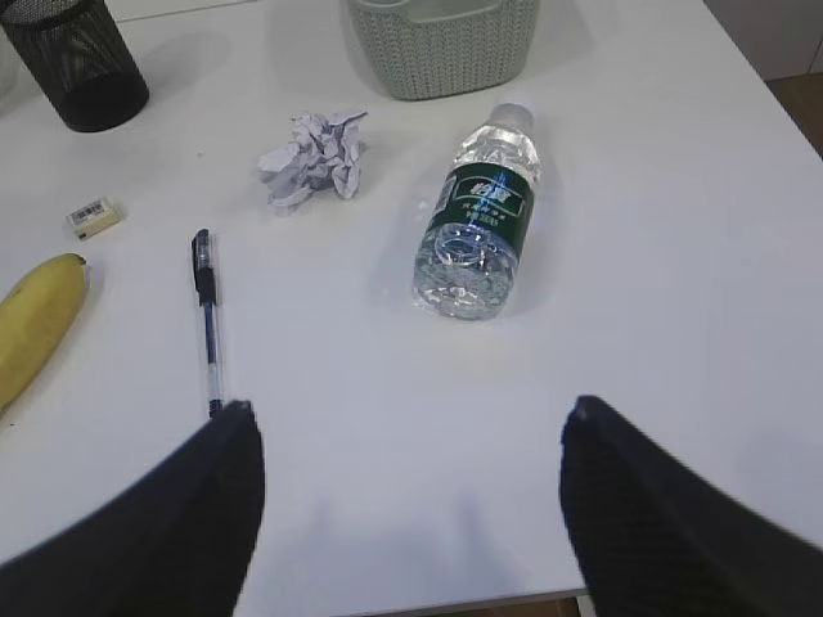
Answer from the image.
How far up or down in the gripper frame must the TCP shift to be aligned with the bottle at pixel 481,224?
Down by 0.05 meters.
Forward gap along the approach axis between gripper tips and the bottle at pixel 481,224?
0.24 meters.
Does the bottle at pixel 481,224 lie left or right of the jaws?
Right.
